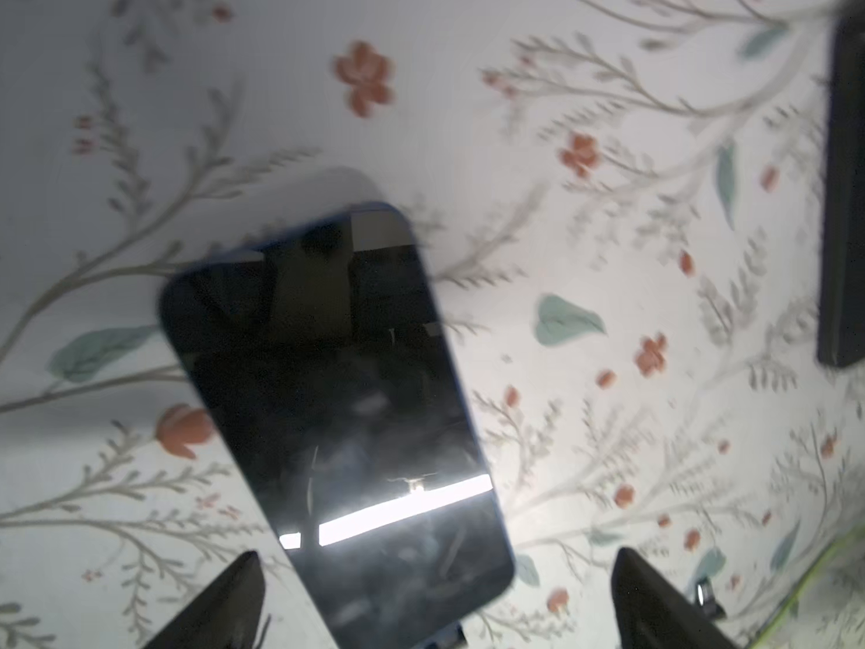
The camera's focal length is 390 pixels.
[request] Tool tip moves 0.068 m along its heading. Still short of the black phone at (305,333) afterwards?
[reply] No.
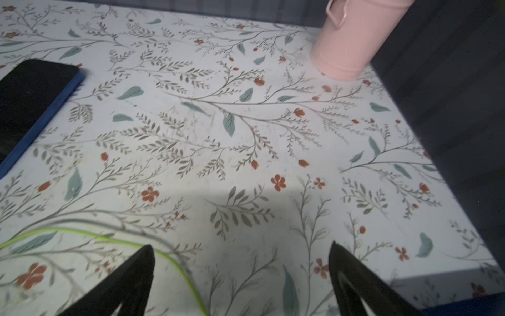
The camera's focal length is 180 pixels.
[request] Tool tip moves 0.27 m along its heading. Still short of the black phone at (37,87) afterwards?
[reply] No.
